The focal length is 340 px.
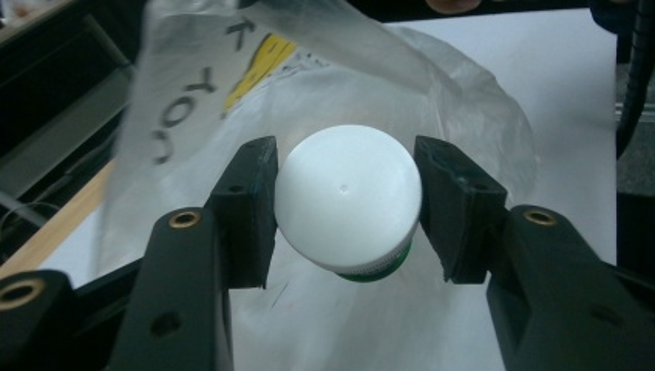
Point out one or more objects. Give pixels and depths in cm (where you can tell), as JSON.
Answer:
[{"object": "white-capped bottle", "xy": [348, 200], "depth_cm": 8.1}, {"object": "clear plastic bag", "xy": [462, 91]}]

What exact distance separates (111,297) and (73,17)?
124.0 cm

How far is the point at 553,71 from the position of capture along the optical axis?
0.332 metres

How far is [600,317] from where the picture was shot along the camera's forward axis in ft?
0.156

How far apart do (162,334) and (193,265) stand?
0.013m

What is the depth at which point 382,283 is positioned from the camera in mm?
242

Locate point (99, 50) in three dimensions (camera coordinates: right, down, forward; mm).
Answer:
(-1044, -622, 1521)

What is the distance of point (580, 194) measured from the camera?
24.2 centimetres

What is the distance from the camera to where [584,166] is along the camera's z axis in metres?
0.255

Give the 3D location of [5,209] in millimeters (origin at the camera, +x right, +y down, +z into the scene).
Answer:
(-1265, 91, 1307)

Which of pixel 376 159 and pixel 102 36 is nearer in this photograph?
pixel 376 159

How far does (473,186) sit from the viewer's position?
2.76 inches

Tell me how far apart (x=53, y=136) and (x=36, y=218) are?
0.349 meters

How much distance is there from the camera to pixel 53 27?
36.38 inches

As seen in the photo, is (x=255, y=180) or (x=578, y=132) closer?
(x=255, y=180)

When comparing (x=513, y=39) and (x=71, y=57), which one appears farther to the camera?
(x=71, y=57)

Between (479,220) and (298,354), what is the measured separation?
0.645 feet

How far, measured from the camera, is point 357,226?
78mm
